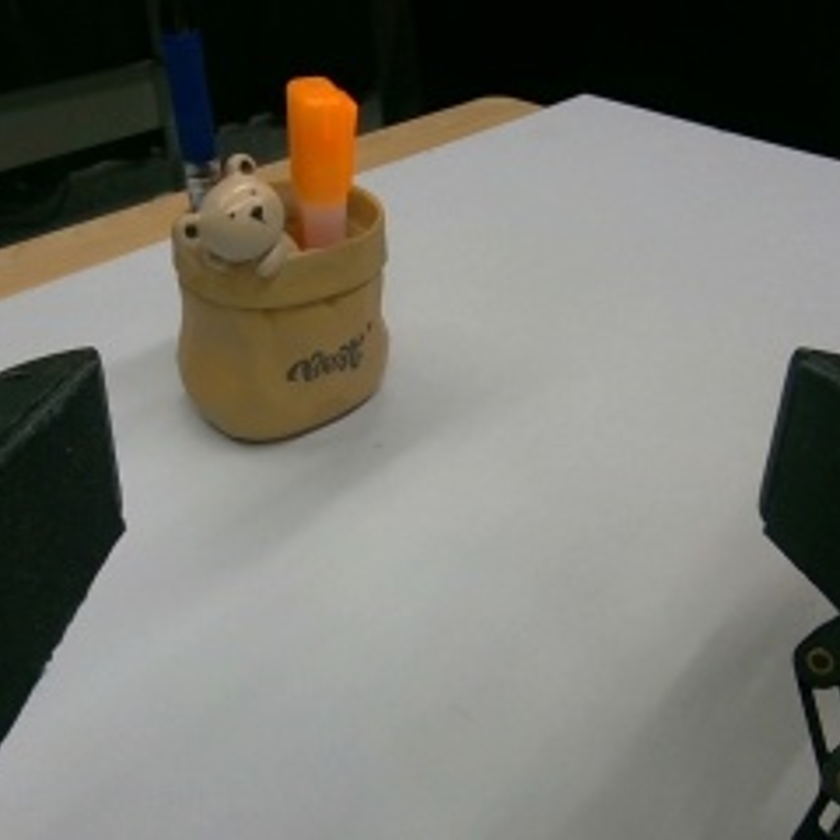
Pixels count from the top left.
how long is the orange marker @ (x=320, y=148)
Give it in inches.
2.1 in
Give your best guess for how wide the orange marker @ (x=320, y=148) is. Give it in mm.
22 mm
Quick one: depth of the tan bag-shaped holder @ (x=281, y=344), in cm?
27.0 cm
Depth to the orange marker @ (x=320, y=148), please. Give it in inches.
9.7 in
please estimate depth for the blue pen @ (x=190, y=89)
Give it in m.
0.229 m
